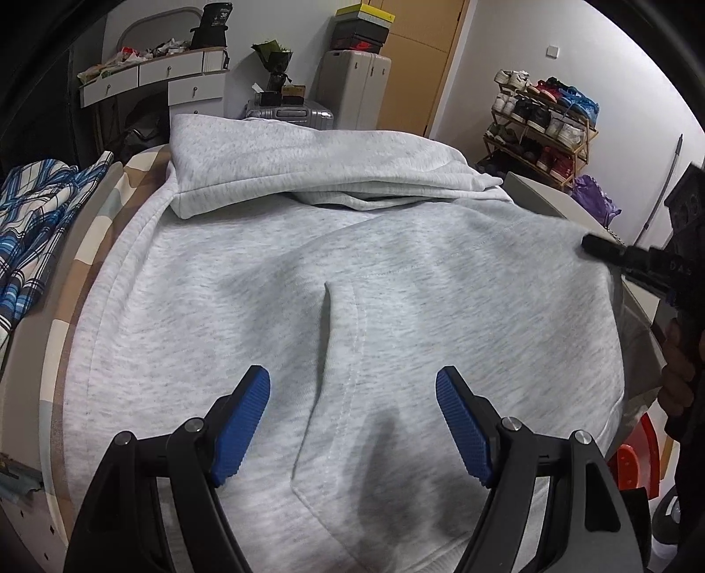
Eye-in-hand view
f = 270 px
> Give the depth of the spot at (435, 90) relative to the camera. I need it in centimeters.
approximately 170.1 centimeters
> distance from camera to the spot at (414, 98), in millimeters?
approximately 1730 millimeters
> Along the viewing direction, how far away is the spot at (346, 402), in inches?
approximately 4.6 inches
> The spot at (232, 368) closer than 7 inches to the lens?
yes
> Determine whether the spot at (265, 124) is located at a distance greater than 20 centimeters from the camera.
yes
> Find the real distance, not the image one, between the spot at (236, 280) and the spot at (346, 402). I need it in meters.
approximately 0.111 meters
